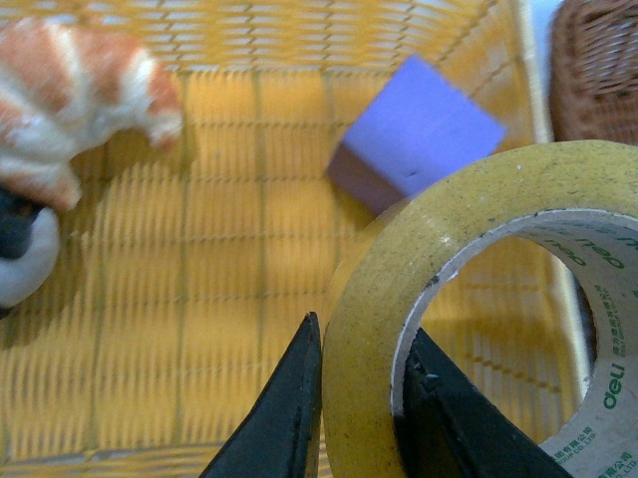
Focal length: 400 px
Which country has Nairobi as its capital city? Kenya
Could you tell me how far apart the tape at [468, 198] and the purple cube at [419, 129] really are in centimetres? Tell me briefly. Looks like 11.0 cm.
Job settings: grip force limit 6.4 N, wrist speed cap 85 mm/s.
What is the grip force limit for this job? The grip force limit is 6.4 N.
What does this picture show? A gripper with dark fingers holds a roll of tape above a yellow woven basket that has a purple block and an orange-and-white object in it.
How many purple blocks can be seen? There is one purple block.
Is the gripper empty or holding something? The gripper is holding something.
